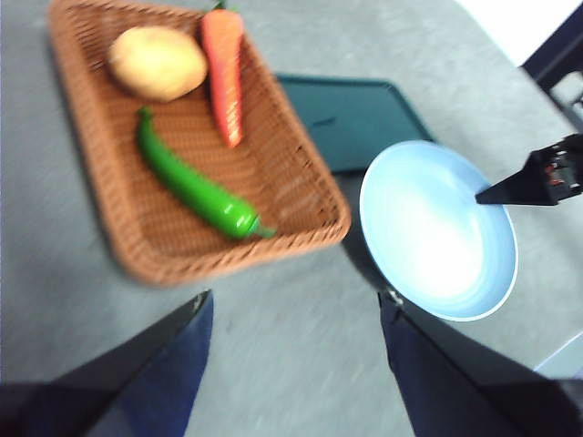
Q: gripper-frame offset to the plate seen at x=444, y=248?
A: right: 164 mm, down: 124 mm, forward: 324 mm
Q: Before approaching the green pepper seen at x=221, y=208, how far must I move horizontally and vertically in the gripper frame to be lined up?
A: left: 62 mm, down: 38 mm
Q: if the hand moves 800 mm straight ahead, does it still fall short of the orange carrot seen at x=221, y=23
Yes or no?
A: no
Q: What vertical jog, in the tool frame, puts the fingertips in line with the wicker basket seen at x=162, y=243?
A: down: 64 mm
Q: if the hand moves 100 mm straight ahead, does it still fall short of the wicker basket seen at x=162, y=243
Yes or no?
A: yes
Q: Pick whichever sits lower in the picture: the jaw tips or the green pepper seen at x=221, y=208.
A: the jaw tips
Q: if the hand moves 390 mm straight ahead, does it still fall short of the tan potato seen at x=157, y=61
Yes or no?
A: no
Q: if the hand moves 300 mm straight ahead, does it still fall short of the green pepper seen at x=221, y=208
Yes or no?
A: no
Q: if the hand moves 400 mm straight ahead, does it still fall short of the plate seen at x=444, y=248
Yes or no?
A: no
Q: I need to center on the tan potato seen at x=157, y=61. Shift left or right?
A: left
